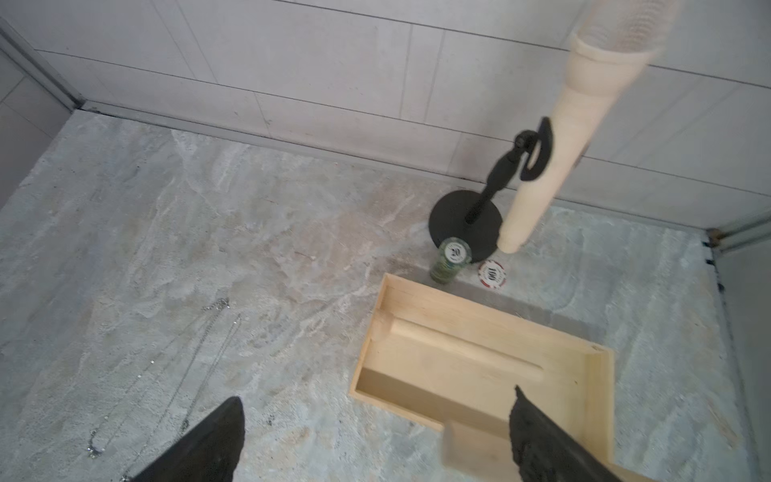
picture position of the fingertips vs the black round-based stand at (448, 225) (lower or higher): lower
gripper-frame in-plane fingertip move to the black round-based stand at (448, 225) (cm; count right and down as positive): (+11.3, +6.0)
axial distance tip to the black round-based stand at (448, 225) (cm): 33.3
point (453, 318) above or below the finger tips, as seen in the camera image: above
